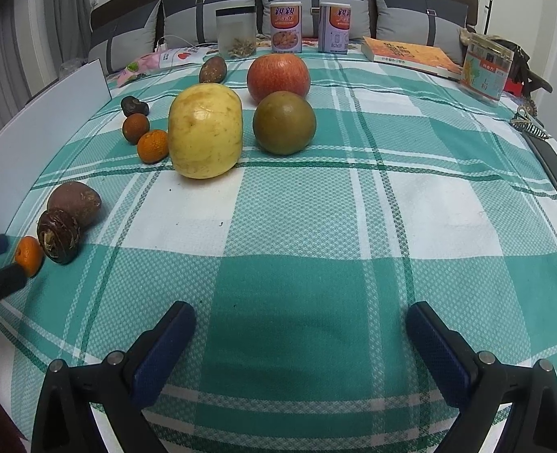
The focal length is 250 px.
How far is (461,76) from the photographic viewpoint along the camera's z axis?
0.319 meters

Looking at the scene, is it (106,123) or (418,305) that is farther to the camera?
(106,123)

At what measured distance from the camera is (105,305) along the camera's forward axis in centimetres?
11.5

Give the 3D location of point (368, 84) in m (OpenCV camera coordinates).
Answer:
(0.121, -0.200, 0.292)

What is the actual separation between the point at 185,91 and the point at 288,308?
0.480ft

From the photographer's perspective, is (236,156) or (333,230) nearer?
(333,230)

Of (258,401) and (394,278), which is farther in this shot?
(394,278)

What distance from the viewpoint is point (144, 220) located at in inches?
6.06

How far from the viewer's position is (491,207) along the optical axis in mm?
140

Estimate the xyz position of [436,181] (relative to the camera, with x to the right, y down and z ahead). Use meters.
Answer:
(0.119, -0.035, 0.160)

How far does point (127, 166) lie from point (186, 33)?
1.280 meters

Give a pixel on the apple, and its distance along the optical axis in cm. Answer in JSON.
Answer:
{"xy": [277, 76], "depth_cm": 21.3}

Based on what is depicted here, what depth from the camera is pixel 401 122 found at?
218 millimetres

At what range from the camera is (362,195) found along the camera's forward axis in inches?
6.09

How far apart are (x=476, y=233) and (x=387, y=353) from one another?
0.104 metres

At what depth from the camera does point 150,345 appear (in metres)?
0.073

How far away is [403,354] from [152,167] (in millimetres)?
222

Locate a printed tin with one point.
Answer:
[485, 68]

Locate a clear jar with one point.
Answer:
[235, 31]

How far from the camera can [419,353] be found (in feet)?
0.274

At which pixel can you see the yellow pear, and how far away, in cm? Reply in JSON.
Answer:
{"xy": [206, 136], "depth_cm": 13.8}

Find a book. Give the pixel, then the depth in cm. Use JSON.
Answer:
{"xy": [411, 57], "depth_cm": 37.0}

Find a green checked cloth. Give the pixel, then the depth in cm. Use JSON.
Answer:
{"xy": [296, 297], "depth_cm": 11.5}
